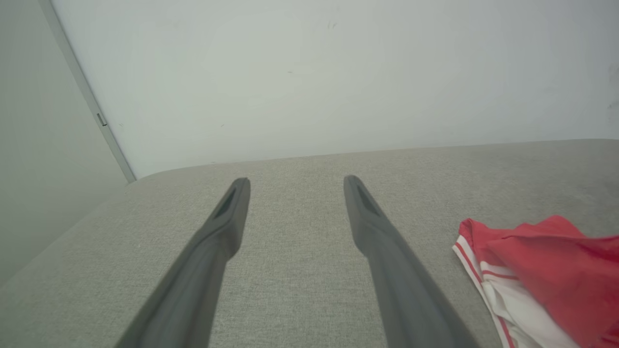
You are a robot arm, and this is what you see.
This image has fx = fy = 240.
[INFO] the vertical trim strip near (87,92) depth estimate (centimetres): 62.8
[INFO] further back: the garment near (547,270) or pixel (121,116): pixel (121,116)
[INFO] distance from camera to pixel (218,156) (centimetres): 71.8
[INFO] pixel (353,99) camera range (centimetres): 61.1
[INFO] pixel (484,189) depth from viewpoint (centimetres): 32.0
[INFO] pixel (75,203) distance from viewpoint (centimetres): 59.4
